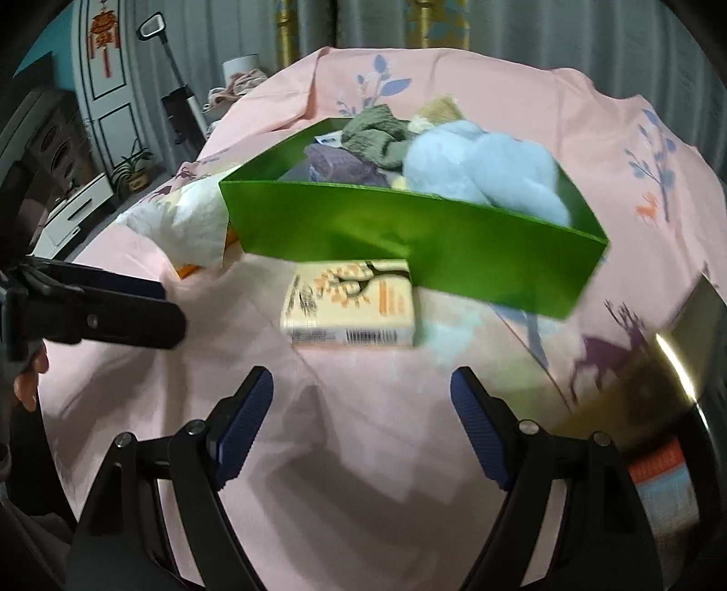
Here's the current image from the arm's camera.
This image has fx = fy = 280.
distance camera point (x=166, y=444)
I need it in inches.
2.4 in
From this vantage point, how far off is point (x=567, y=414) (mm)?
116 mm
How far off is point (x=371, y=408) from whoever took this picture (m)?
0.132 m
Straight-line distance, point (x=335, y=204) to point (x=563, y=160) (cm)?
42.1 cm
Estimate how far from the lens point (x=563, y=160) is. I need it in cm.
33.2 cm
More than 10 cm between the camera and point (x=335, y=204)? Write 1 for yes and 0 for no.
1
